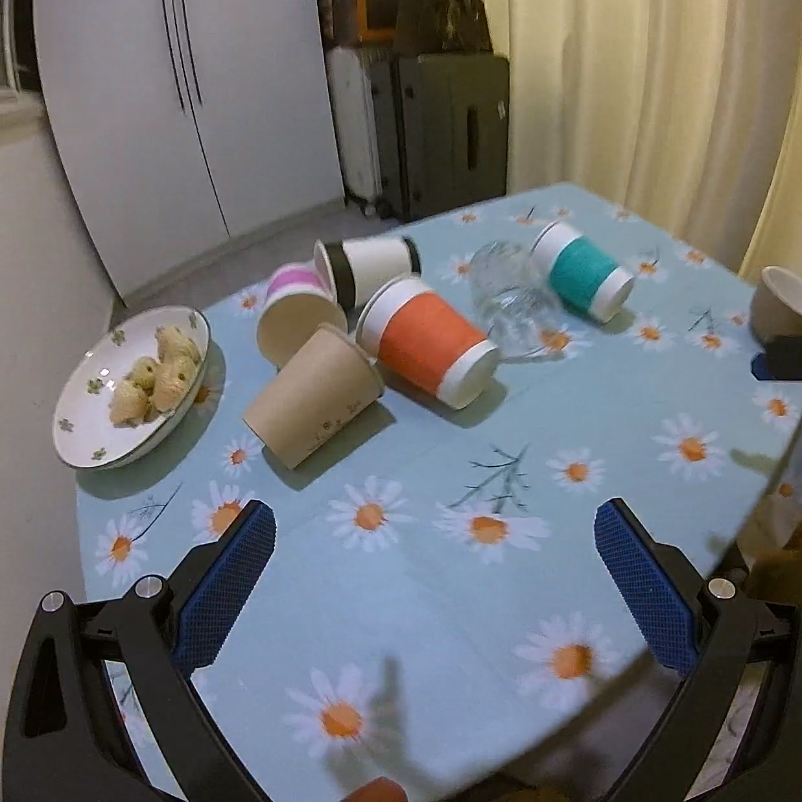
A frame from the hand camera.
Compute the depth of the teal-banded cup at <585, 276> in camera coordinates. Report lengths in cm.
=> 33.7
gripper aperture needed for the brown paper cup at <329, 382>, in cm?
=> 5.7
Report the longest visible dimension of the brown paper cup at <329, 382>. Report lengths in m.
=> 0.089
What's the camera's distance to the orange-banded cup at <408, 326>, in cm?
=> 28.1
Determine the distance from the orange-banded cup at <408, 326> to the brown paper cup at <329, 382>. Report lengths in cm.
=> 6.9
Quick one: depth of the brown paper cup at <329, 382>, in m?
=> 0.255
